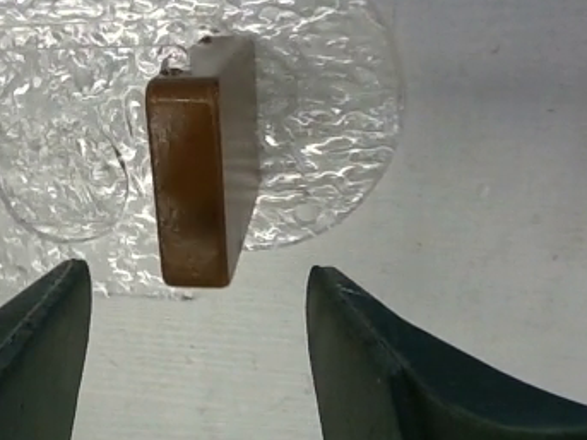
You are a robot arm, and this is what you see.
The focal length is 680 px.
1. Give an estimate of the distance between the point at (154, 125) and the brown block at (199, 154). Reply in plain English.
Between the point at (154, 125) and the brown block at (199, 154), the distance is 1.3 centimetres.
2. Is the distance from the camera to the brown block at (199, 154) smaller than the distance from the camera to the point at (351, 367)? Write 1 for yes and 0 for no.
0
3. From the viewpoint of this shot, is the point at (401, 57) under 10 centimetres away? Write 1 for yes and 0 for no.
0
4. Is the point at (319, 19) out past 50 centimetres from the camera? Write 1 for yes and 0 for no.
0
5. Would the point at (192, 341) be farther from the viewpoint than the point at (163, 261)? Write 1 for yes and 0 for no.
1
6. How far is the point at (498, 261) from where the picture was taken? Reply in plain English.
The point at (498, 261) is at a depth of 26.5 centimetres.
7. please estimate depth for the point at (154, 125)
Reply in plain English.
From where the picture was taken, the point at (154, 125) is about 16.6 centimetres away.
